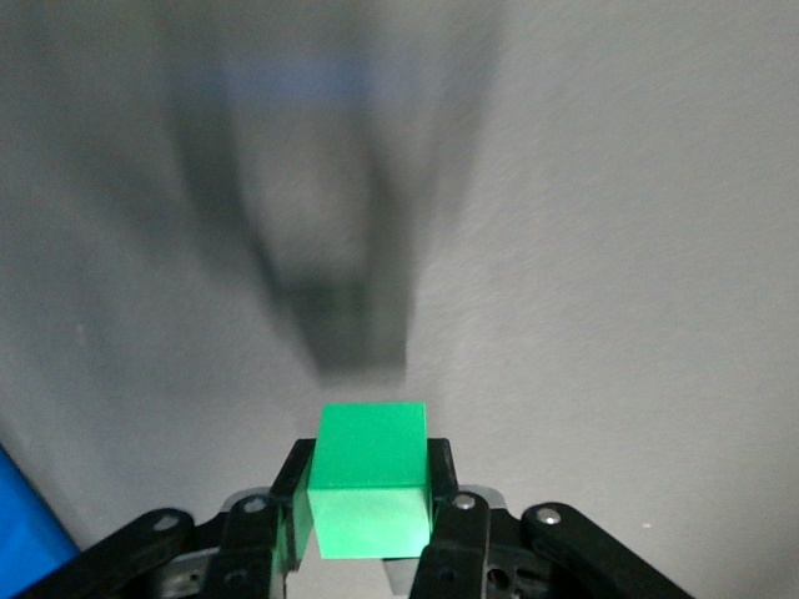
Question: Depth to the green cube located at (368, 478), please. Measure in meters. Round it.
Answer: around 0.14 m

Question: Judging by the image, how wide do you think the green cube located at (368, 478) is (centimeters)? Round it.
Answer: around 3 cm

